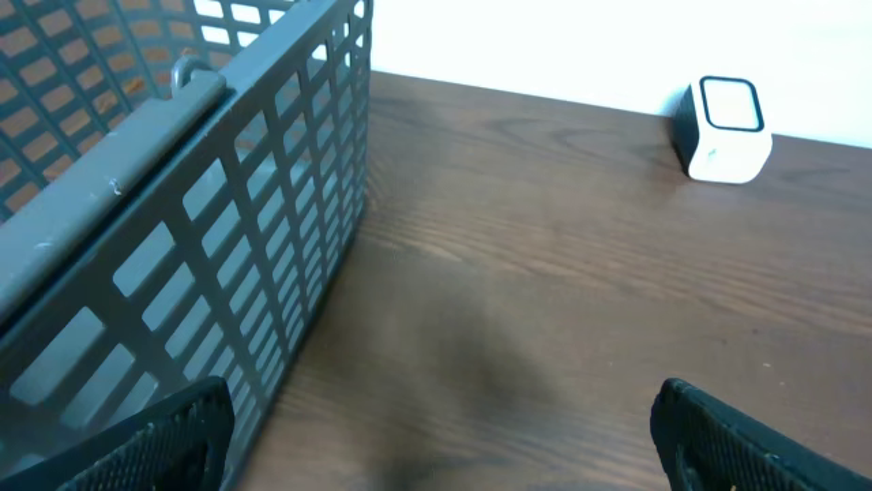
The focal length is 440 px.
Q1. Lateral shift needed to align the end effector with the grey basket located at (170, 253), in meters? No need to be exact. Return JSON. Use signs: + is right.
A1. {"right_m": -0.09}

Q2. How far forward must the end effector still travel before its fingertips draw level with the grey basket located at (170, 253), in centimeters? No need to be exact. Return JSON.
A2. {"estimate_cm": 7}

